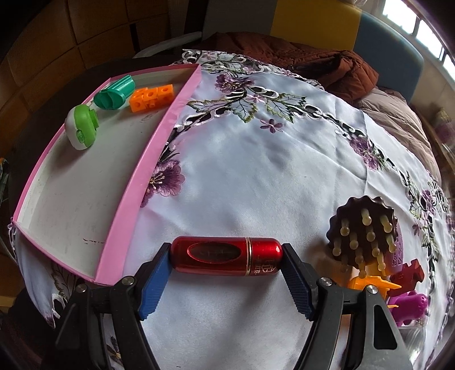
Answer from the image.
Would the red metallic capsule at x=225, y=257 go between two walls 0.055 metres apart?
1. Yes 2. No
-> 1
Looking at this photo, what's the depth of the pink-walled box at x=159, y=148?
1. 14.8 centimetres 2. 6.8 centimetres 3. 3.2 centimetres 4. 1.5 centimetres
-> 1
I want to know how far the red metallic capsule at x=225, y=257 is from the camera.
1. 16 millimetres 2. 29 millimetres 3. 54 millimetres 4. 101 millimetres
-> 4
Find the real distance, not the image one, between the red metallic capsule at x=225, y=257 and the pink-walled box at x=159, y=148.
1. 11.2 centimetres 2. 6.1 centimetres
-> 1
